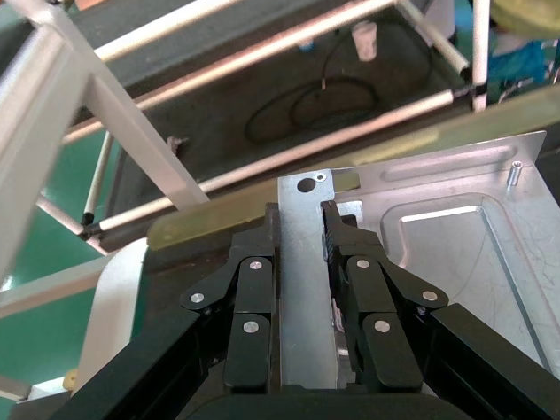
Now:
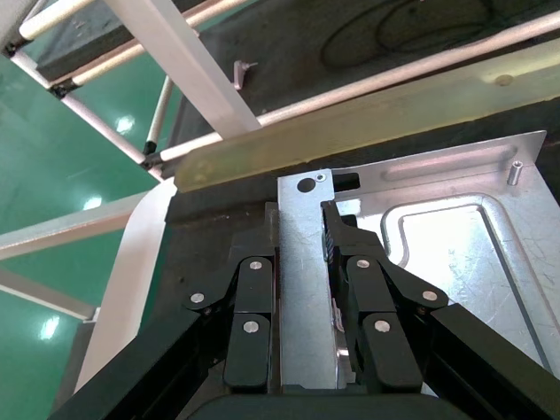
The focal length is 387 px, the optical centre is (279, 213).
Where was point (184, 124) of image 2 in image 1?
[120, 195]
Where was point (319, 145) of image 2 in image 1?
[256, 209]
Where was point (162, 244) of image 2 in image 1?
[140, 290]
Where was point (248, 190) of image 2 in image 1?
[208, 244]
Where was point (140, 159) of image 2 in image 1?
[78, 229]
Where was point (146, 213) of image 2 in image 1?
[117, 271]
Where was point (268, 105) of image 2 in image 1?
[202, 175]
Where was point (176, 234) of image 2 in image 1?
[152, 281]
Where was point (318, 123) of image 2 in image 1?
[254, 194]
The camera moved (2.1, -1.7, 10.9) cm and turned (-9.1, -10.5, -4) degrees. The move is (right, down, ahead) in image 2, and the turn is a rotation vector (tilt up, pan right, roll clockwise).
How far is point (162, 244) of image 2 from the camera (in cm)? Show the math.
In image 1: (140, 290)
Lens distortion: small
Without the rotation = (140, 290) rotated by (9.1, 10.5, 4) degrees = (215, 219)
Disparity in x = 215 - 162 = 53 px
Pixels from centre = 215 - 279 = -64 px
Depth = (focal length * move right - pixels from centre * move ahead) / disparity = (387 * 2.1 - (-64) * 10.9) / 53 = (812.7 - (-697.6)) / 53 = 1510.3 / 53 = 28.5 cm
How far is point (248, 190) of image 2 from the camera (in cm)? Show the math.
In image 1: (208, 244)
Lens distortion: small
Without the rotation = (208, 244) rotated by (9.1, 10.5, 4) degrees = (280, 180)
Disparity in x = 280 - 248 = 32 px
Pixels from centre = 280 - 279 = 1 px
Depth = (focal length * move right - pixels from centre * move ahead) / disparity = (387 * 2.1 - 1 * 10.9) / 32 = (812.7 - 10.9) / 32 = 801.8 / 32 = 25.1 cm
